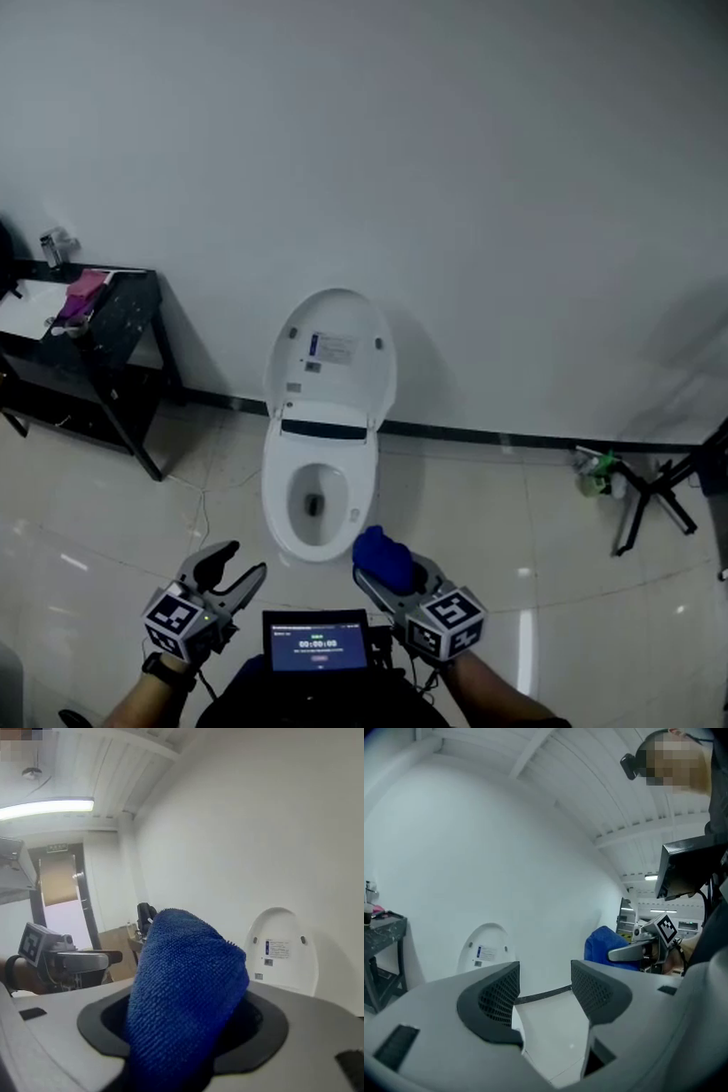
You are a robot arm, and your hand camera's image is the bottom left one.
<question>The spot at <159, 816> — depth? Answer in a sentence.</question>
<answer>I'd estimate 1.43 metres.</answer>
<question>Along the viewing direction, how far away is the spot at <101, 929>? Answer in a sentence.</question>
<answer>I'd estimate 1.90 metres.</answer>
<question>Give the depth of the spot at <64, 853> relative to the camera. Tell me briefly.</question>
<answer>1.77 metres from the camera.</answer>
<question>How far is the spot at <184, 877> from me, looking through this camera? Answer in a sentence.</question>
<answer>I'd say 1.31 metres.</answer>
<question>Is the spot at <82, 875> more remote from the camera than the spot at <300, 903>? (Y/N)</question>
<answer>Y</answer>
